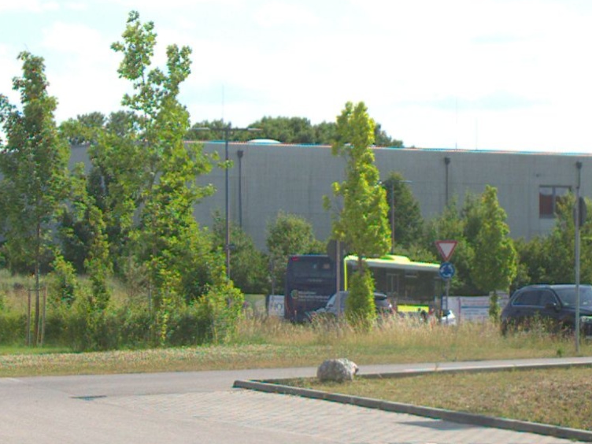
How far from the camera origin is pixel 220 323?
54651 mm

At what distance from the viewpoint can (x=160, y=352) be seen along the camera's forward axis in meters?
47.4

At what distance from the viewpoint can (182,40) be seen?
183 ft

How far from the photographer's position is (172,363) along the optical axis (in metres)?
44.3

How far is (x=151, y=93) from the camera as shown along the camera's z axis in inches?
2180
